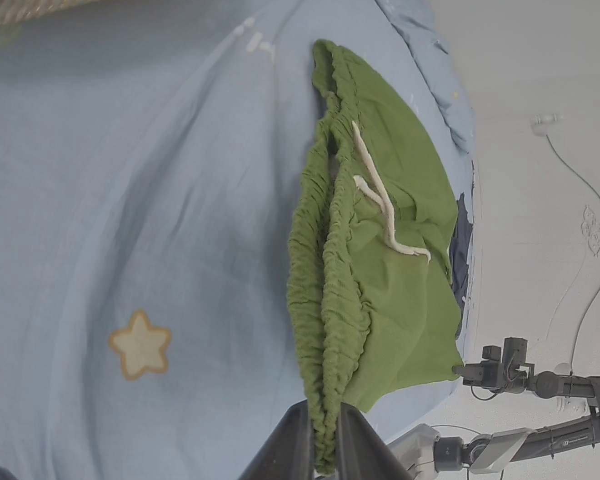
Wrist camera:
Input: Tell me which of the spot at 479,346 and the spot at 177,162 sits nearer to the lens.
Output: Going with the spot at 177,162.
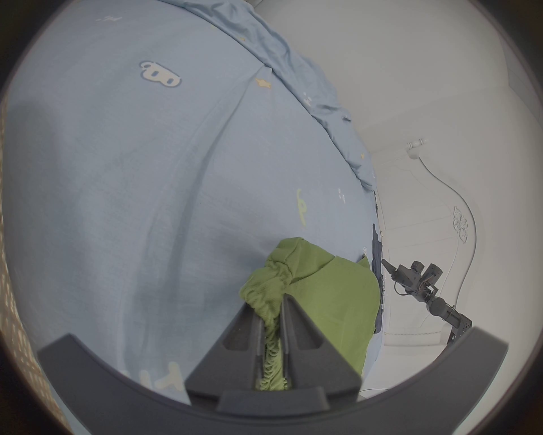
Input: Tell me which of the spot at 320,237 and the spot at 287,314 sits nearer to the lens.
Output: Going with the spot at 287,314.
